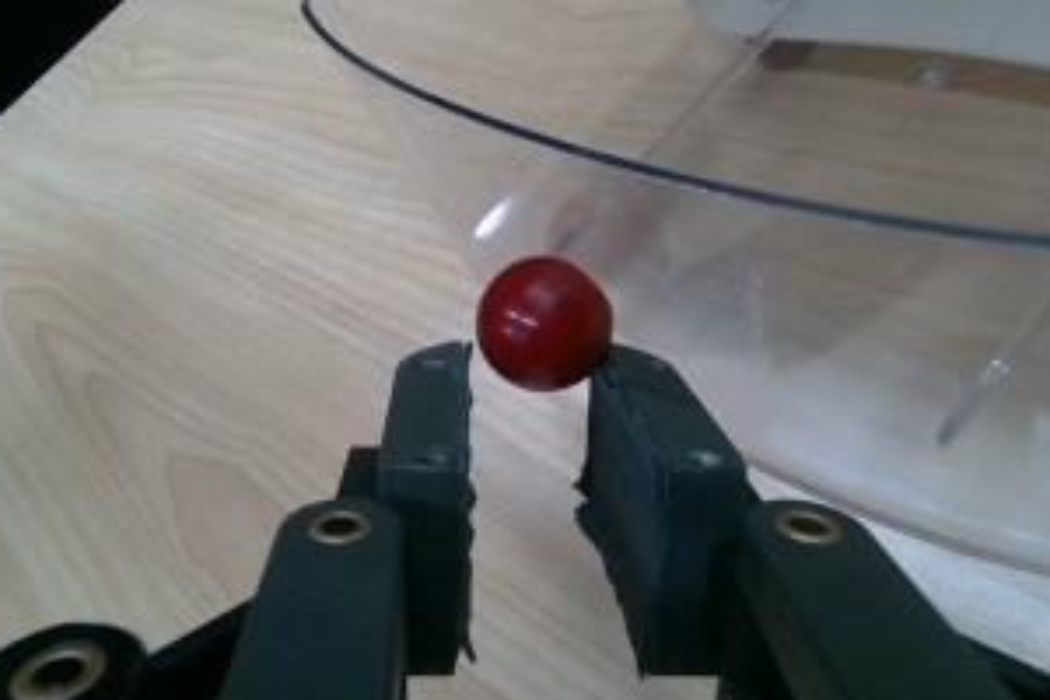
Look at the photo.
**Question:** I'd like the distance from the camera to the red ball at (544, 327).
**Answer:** Around 9.3 centimetres.

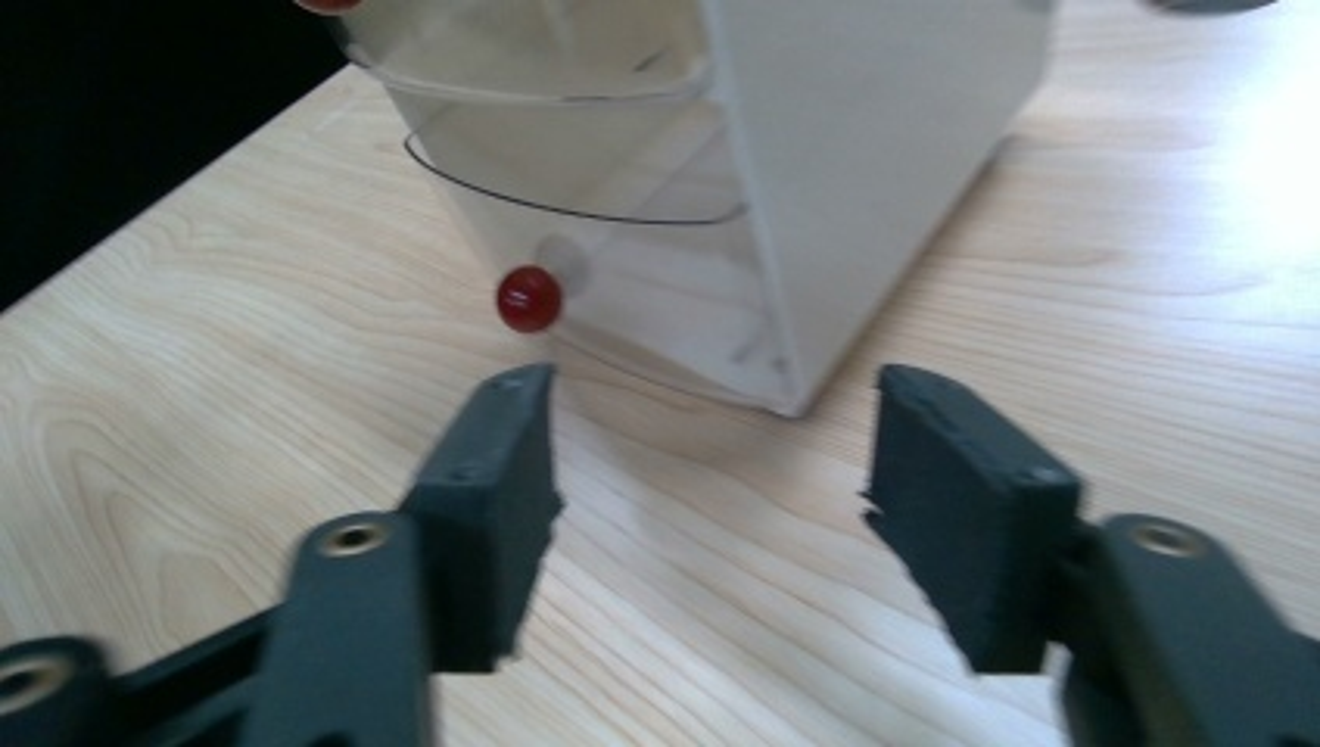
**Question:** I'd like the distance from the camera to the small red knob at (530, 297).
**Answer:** Around 17.5 centimetres.

